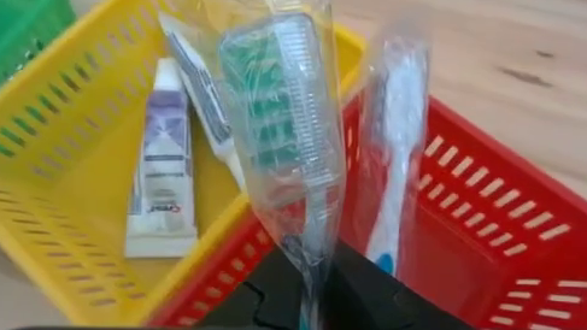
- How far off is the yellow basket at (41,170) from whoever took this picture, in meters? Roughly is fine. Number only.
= 0.19
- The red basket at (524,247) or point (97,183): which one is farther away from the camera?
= point (97,183)
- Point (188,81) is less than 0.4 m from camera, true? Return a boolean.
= True
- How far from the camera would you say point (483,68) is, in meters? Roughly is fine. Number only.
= 0.23
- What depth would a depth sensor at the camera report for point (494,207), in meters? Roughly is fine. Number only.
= 0.17
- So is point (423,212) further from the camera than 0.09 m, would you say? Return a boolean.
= True
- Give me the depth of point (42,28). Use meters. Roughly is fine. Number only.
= 0.18
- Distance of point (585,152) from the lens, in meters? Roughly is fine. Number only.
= 0.21
